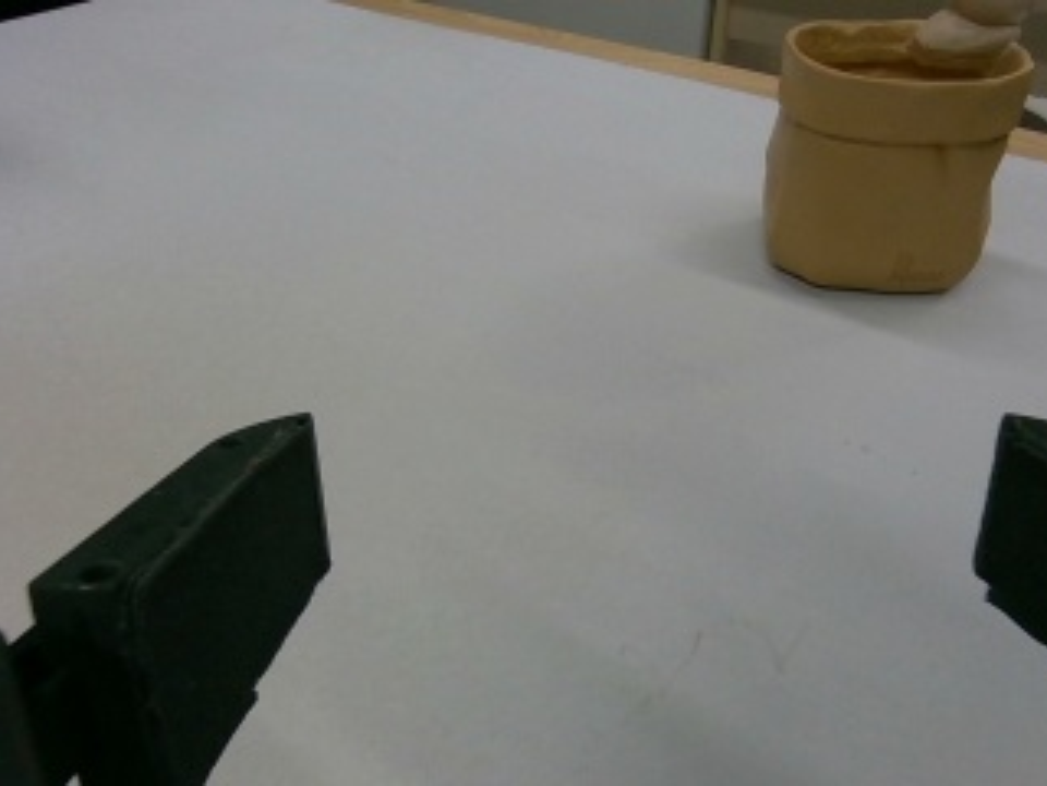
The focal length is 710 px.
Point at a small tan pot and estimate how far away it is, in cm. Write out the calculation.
Position in the image: (891, 129)
Endpoints: (773, 138), (993, 173)
Span in the image = √((993 − 773)² + (173 − 138)²) = 223 px
True span ≈ 7.1 cm
Distance = focal length × true span ÷ span in the image = 710 × 7.1 ÷ 223 = 22.6 cm
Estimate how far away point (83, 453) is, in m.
0.20
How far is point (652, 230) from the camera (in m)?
0.29
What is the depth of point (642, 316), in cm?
24.9
